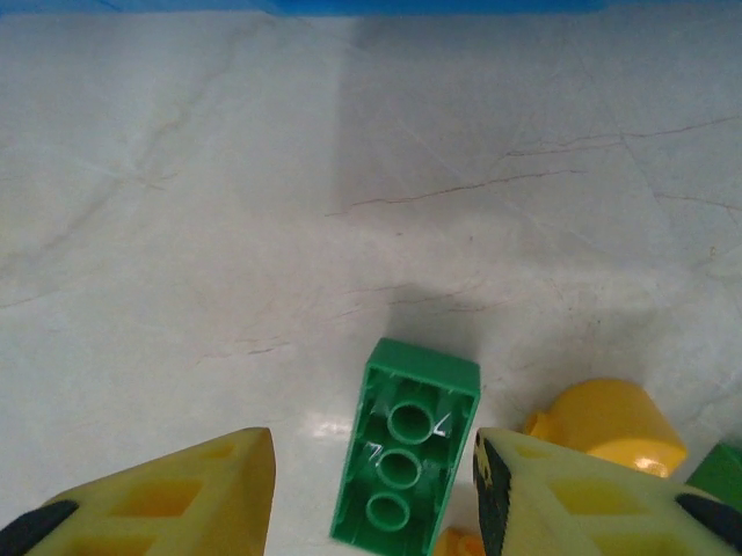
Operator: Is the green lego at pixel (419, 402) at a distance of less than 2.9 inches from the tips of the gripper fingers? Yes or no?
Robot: yes
